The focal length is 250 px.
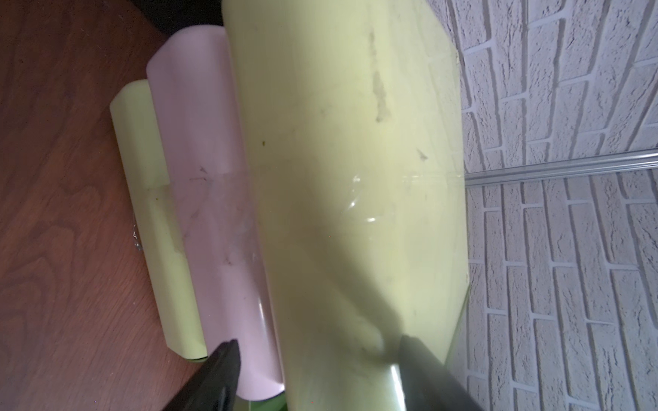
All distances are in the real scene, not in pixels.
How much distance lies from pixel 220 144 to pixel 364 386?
0.383 ft

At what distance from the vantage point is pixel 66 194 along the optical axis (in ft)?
0.593

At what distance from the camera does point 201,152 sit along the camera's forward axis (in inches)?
4.93

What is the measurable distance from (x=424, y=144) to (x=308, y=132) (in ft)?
0.228

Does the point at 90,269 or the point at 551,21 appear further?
the point at 551,21

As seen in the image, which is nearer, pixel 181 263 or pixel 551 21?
pixel 181 263

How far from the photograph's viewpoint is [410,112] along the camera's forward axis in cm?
10.7

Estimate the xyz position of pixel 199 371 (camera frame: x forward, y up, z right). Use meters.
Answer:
(0.074, -0.046, -0.039)

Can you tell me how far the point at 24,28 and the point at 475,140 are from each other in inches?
30.38

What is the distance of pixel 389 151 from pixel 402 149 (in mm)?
13

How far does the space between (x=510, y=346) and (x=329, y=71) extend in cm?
78.2

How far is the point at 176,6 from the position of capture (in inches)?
8.26

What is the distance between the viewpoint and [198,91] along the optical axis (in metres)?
0.121

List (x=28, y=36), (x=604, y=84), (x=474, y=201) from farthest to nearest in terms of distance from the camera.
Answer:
1. (x=474, y=201)
2. (x=604, y=84)
3. (x=28, y=36)

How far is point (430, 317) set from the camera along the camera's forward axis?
5.13 inches

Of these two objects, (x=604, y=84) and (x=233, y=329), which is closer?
(x=233, y=329)

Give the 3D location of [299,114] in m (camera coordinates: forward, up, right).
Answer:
(0.077, 0.026, -0.009)

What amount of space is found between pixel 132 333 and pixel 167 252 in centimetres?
9.1

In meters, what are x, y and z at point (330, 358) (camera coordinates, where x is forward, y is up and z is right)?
(0.096, -0.055, 0.000)

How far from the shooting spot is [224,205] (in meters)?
0.126

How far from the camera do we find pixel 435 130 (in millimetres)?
146

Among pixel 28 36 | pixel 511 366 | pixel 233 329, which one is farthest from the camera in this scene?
pixel 511 366

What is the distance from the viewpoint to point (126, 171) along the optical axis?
189 millimetres
